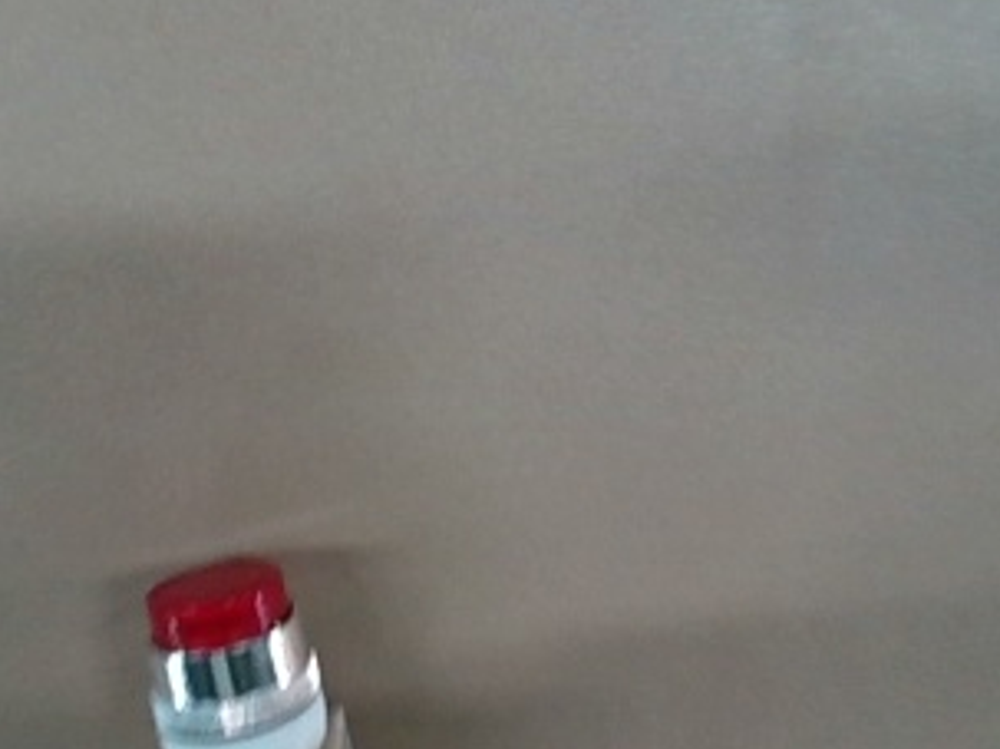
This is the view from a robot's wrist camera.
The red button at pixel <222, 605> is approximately 0.02 metres in width.
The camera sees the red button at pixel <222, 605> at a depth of 0.21 metres.
